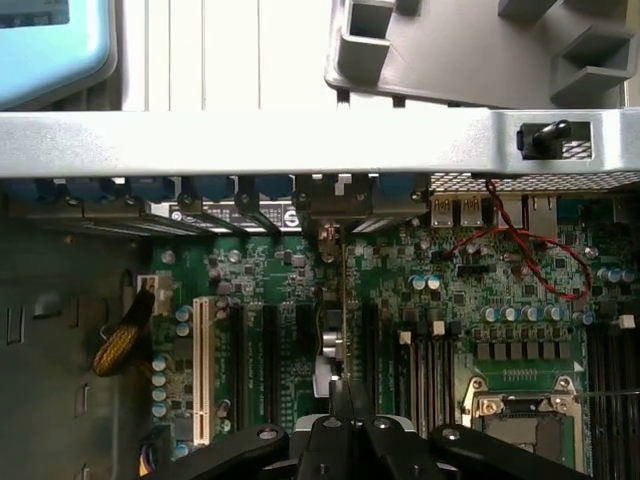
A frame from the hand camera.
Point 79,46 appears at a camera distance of 23.3 centimetres.
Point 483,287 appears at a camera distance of 25.0 centimetres.
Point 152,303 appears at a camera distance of 20.2 centimetres.
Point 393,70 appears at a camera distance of 27.1 centimetres.
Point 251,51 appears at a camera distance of 27.2 centimetres.
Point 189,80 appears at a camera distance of 26.9 centimetres.
